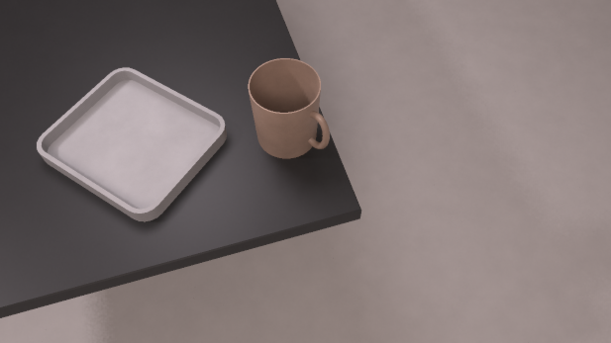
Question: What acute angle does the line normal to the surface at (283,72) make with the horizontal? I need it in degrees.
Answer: 2

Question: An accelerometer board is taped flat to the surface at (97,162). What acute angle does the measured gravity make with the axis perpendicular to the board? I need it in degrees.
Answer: 0

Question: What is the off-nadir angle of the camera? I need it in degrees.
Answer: 32

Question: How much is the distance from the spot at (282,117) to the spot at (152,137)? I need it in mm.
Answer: 233

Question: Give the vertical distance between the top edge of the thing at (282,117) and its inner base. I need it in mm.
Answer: 110

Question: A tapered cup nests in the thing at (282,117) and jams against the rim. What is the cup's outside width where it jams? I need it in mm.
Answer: 96

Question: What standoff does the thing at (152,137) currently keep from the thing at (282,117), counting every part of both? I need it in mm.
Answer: 46

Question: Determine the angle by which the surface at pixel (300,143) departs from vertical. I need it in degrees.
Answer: 3

